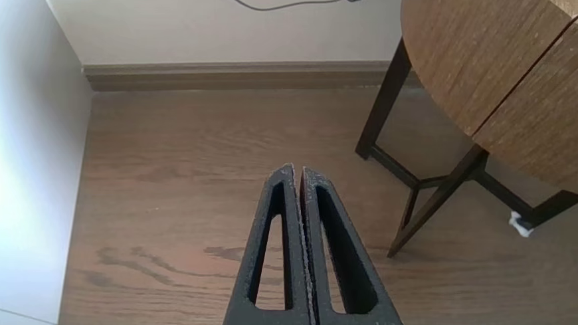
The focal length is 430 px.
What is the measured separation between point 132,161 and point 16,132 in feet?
0.911

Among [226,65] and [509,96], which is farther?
[226,65]

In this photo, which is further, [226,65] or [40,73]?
[226,65]

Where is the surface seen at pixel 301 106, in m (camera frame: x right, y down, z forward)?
(0.026, -0.125, 0.994)

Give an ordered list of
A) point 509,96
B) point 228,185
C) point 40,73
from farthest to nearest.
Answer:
point 228,185 > point 40,73 > point 509,96

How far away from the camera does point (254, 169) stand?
36.15 inches

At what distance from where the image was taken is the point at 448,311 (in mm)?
809

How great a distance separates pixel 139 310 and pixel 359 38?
68.6cm

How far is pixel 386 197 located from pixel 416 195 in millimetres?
67

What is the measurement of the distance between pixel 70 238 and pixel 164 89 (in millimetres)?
388

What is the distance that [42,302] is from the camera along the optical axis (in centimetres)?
70.5

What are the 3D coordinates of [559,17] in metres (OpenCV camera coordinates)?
(0.189, -0.101, 0.322)

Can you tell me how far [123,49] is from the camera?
2.910 ft

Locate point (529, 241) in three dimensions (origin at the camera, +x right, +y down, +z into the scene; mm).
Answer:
(482, 160, 884)

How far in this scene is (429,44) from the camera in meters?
0.452

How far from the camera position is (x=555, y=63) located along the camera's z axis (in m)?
0.340

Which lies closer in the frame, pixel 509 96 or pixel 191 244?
pixel 509 96

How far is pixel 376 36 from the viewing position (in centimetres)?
90.2

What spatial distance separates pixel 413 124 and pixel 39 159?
762 millimetres

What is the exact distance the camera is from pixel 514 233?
890 mm

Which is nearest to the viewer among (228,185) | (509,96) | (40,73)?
(509,96)

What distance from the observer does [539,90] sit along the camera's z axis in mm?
364

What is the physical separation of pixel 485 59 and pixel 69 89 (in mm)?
755
